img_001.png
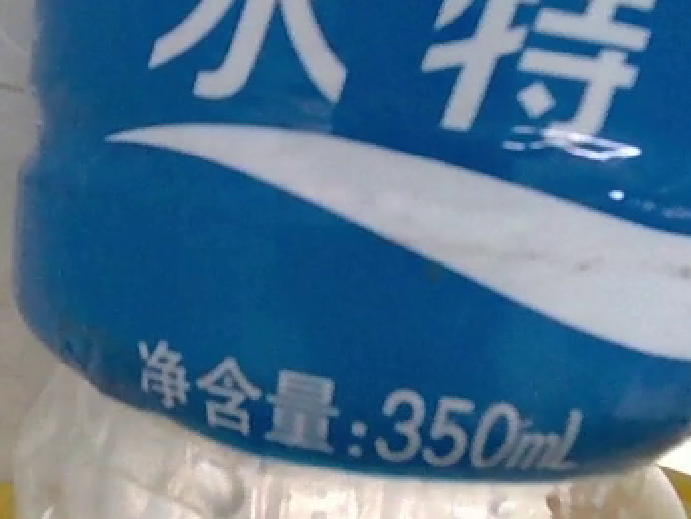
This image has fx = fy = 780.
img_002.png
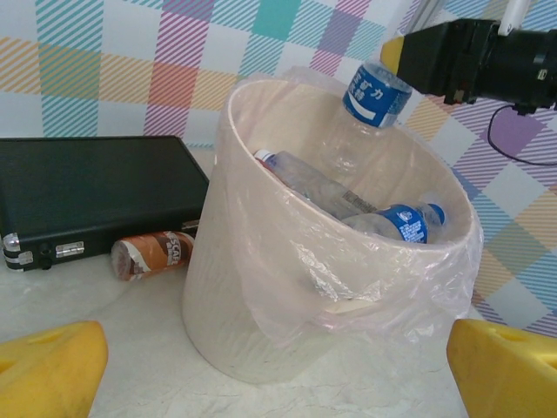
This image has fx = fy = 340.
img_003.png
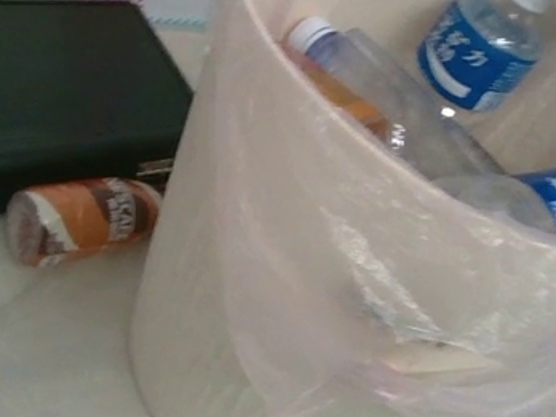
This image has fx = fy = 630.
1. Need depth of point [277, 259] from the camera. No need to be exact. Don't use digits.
Twenty-six centimetres
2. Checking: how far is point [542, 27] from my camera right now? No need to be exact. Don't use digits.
Forty centimetres
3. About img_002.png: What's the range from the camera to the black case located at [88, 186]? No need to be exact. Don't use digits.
Forty-eight centimetres
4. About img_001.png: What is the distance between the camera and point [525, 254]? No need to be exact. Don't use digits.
Six centimetres
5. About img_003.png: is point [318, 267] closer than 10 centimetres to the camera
No
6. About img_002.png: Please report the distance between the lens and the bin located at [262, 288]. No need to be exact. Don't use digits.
Twenty-seven centimetres
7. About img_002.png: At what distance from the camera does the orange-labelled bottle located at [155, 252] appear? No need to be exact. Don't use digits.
Forty-four centimetres
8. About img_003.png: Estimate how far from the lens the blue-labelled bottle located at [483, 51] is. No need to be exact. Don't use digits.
Thirty-seven centimetres
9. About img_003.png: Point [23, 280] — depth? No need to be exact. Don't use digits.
Forty-six centimetres
